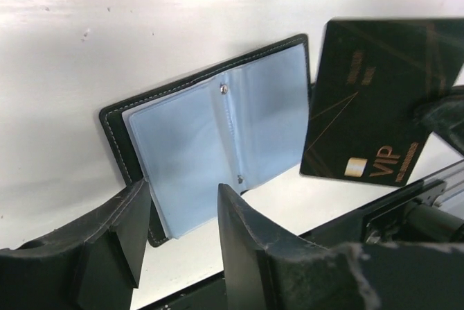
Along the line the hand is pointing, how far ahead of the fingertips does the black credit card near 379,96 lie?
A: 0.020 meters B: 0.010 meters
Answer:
A: 0.020 meters
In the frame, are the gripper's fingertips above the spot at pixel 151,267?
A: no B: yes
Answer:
B: yes
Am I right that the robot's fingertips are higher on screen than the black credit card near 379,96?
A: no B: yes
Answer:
A: no
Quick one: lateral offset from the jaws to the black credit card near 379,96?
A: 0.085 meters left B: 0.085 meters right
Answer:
B: 0.085 meters right
